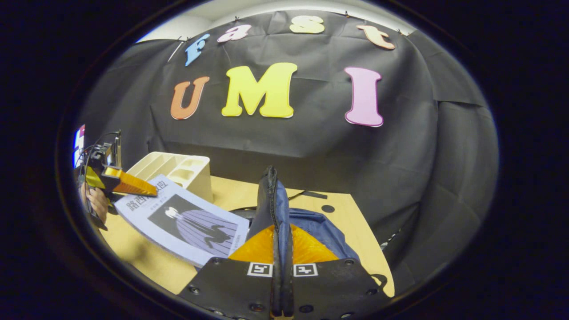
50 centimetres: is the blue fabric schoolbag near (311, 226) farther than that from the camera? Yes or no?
No.

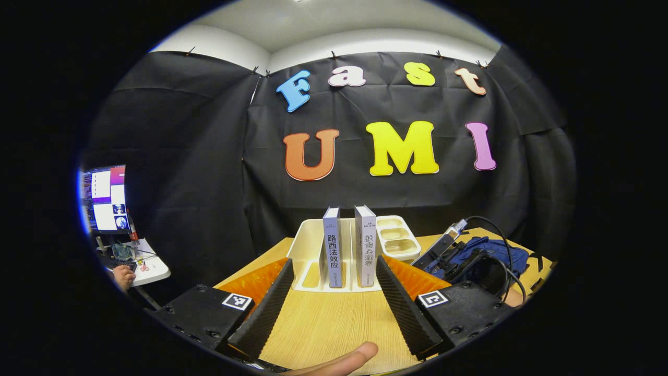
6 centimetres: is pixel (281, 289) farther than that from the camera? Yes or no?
Yes.

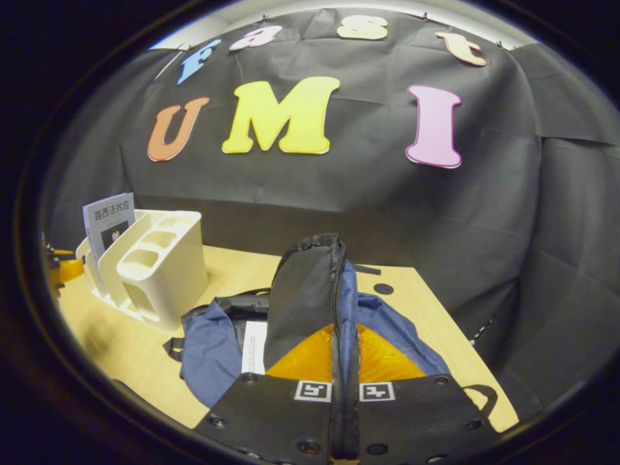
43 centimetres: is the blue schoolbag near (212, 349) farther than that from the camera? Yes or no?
No.

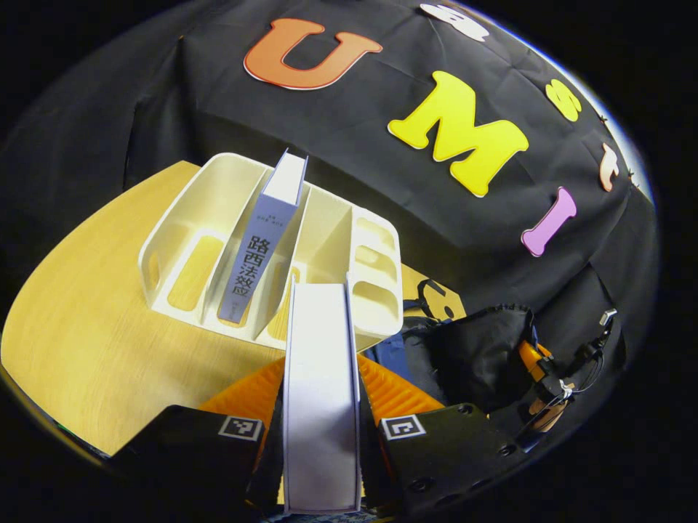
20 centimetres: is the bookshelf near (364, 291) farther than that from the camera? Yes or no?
Yes.

